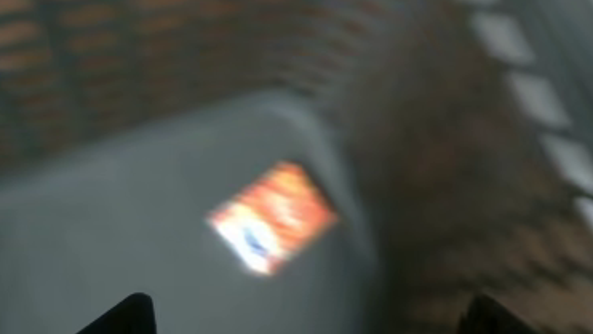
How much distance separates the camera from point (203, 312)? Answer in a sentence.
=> The camera sees point (203, 312) at a depth of 38 centimeters.
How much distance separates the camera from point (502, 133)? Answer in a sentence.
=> The camera sees point (502, 133) at a depth of 27 centimeters.
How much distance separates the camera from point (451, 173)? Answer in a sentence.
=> The camera sees point (451, 173) at a depth of 31 centimeters.
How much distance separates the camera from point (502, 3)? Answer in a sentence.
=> The camera sees point (502, 3) at a depth of 23 centimeters.
